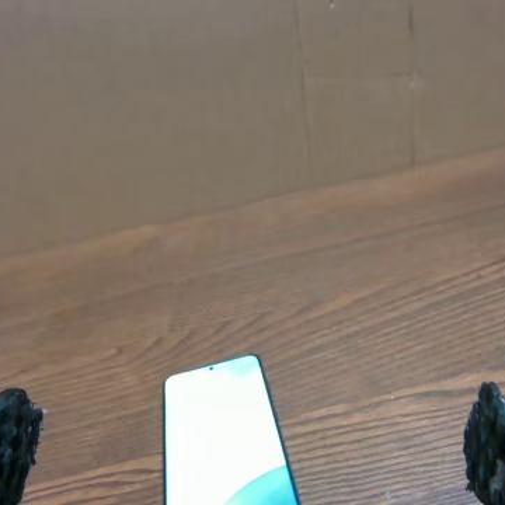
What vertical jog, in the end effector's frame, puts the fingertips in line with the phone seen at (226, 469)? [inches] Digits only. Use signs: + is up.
-6
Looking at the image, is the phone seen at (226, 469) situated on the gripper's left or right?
left
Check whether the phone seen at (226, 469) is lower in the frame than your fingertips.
yes
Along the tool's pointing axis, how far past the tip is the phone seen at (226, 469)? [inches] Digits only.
4
